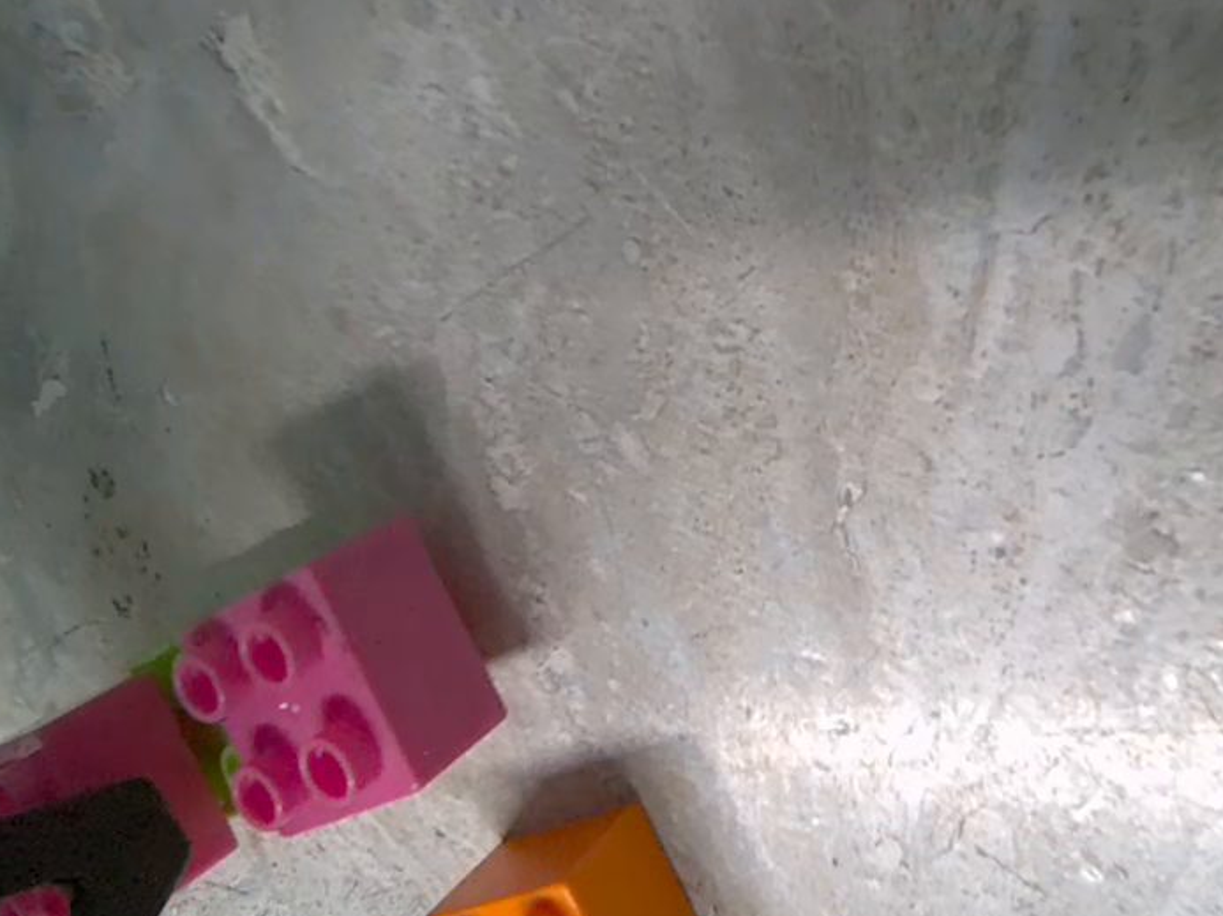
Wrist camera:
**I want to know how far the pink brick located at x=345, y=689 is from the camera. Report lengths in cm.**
15.8

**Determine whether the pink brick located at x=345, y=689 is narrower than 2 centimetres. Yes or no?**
no

